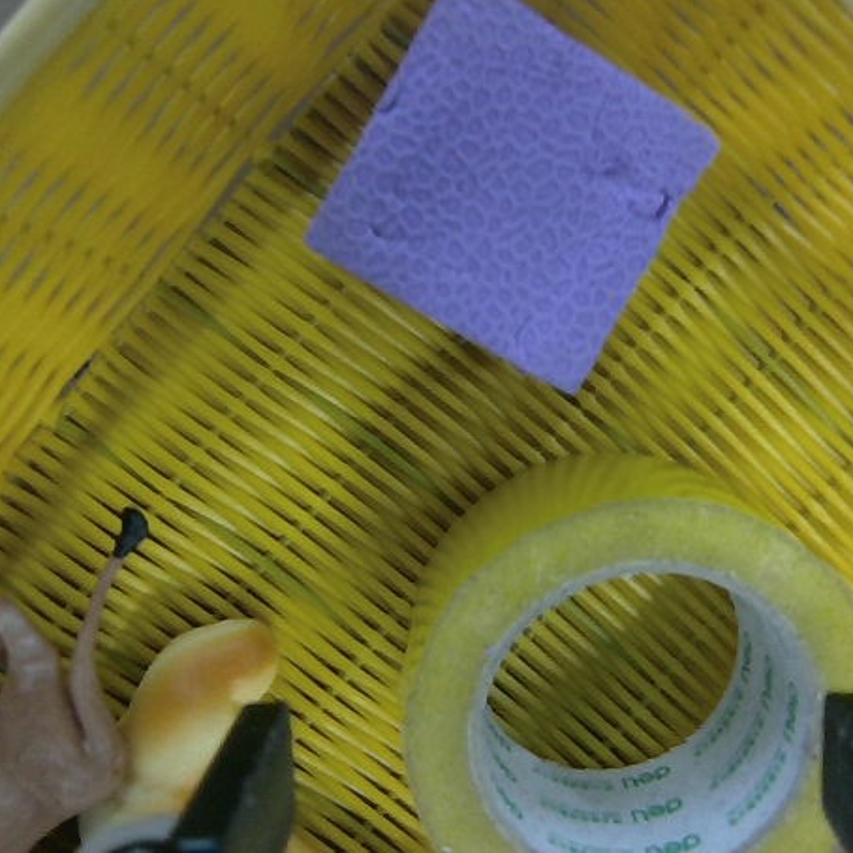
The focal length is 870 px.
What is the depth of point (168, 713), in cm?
21.7
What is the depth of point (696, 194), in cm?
23.6
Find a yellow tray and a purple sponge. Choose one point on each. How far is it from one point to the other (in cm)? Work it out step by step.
Yellow tray: at (848, 337), depth ~ 24.7 cm
Purple sponge: at (517, 175), depth ~ 16.6 cm
Offset in the image plane ~ 10.0 cm
Depth offset = 24.7 - 16.6 = 8.1 cm
Distance = sqrt(offset in the image plane**2 + depth offset**2) = sqrt(10.0**2 + 8.1**2) = 12.9 cm
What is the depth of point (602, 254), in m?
0.171
